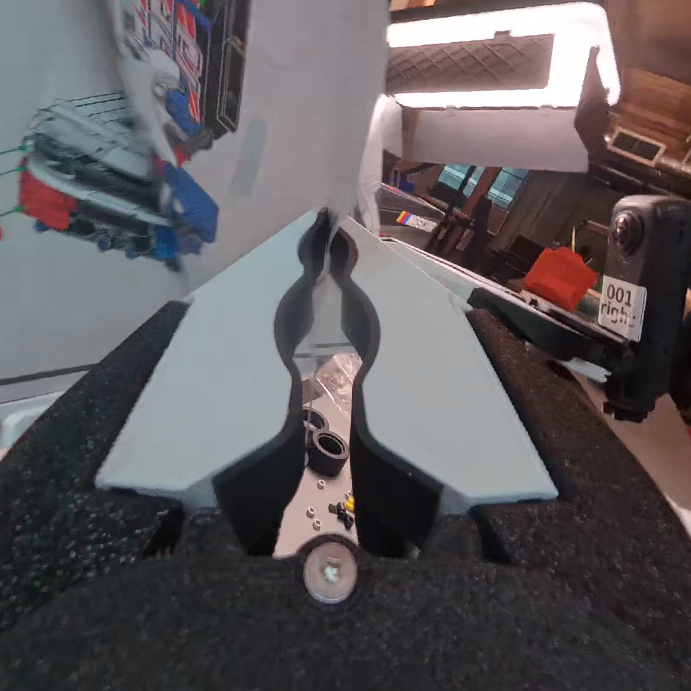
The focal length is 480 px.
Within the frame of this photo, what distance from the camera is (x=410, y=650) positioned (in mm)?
52

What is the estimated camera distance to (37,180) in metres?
0.151

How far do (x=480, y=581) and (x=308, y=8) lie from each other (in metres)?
0.146

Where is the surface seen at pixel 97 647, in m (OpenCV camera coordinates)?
(-0.024, 0.028, 0.051)

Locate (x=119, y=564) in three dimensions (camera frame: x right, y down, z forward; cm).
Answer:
(-2.7, 2.4, 6.0)

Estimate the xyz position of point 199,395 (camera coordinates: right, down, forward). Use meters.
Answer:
(-0.024, 0.007, 0.079)

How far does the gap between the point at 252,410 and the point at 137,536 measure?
0.022 m

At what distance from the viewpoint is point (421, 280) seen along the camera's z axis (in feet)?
0.340

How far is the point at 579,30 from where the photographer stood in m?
0.356

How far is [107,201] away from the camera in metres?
0.172

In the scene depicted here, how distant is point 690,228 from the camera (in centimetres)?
25.1

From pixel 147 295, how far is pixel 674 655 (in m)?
0.189

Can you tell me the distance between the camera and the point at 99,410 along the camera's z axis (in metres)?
0.076

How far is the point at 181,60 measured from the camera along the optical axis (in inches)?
5.89

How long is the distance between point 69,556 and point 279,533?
368mm

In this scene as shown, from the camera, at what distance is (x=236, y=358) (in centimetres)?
8.5
